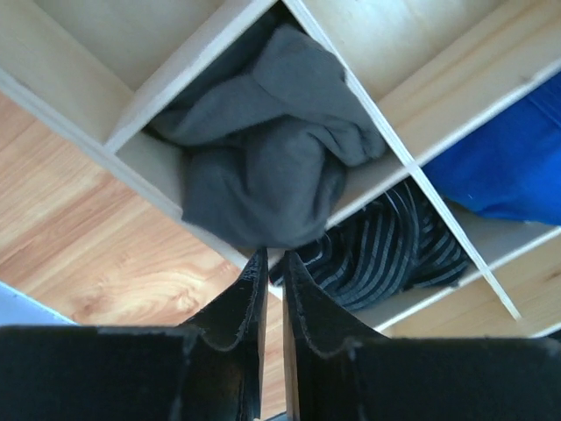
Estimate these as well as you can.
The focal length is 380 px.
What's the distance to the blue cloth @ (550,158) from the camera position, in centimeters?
12.3 cm.
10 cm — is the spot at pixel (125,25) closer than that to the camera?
No.
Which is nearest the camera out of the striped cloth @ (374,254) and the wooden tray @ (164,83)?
The wooden tray.
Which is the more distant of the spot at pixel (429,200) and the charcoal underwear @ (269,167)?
The spot at pixel (429,200).
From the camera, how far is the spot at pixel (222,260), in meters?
0.227 m.
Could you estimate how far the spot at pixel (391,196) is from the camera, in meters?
0.146 m.
